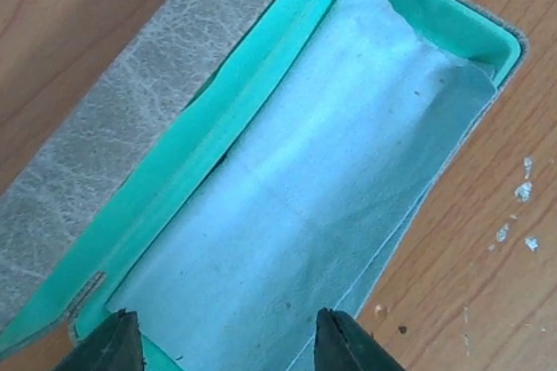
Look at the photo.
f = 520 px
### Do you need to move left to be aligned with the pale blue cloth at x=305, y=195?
no

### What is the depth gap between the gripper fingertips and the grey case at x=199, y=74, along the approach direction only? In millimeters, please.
roughly 28 millimeters

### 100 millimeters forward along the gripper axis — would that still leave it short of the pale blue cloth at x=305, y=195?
no

